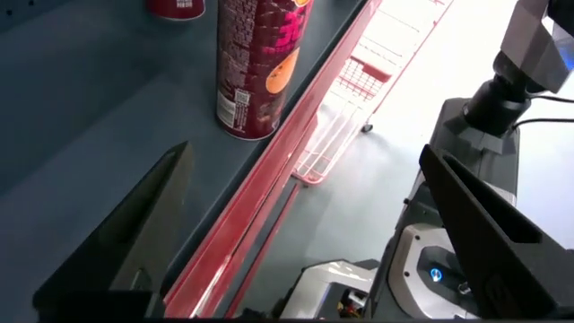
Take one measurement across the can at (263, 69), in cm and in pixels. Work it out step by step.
Real size ≈ 6.3 cm
Edge pixels: (218, 68), (293, 70)
Size in pixels = sqrt((293 - 218)^2 + (70 - 68)^2) = 75 px
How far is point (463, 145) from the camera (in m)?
0.54
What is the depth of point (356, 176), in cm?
148.6
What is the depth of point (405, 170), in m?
1.60
